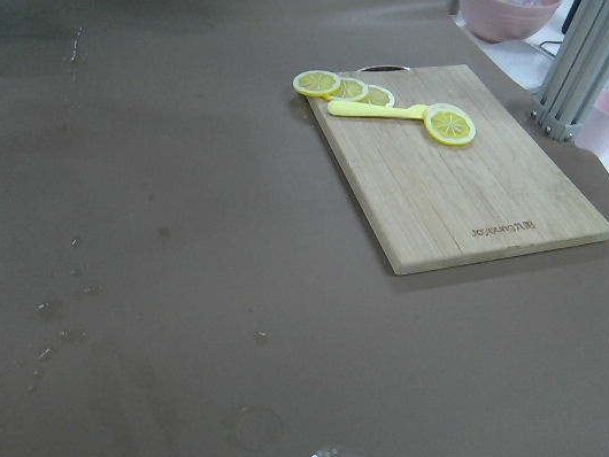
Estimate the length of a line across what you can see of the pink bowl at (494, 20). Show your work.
Physical size ≈ 14.8 cm
Opposite edges: (465, 21), (547, 21)
Size in pixels = 547 − 465 = 82 px
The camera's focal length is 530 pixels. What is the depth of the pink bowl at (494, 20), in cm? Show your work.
Depth = focal length × physical size / size in pixels = 530 × 14.8 / 82 = 95.7 cm
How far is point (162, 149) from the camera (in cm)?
57.2
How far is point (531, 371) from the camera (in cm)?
43.5
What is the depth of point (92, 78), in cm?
64.9
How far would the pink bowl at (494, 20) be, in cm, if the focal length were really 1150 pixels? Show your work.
Depth = focal length × physical size / size in pixels = 1150 × 14.8 / 82 = 207.6 cm
